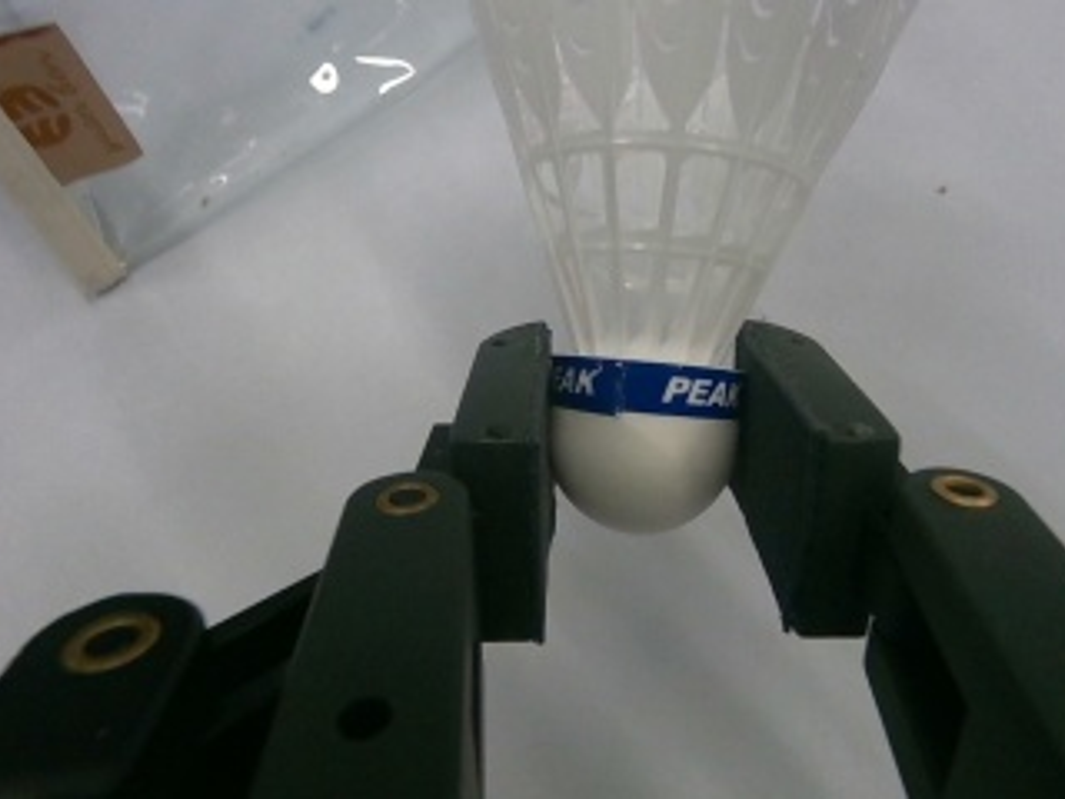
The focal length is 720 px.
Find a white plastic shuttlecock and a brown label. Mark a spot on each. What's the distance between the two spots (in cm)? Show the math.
White plastic shuttlecock: at (670, 201), depth ≈ 8.1 cm
Brown label: at (44, 101), depth ≈ 13.9 cm
Offset in the image plane ≈ 12.0 cm
Depth offset = 13.9 - 8.1 = 5.8 cm
Distance = √(offset in the image plane² + depth offset²) = √(12.0² + 5.8²) = 13.3 cm
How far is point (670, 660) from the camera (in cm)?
13.5
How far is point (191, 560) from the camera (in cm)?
14.9
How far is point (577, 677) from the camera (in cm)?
13.6
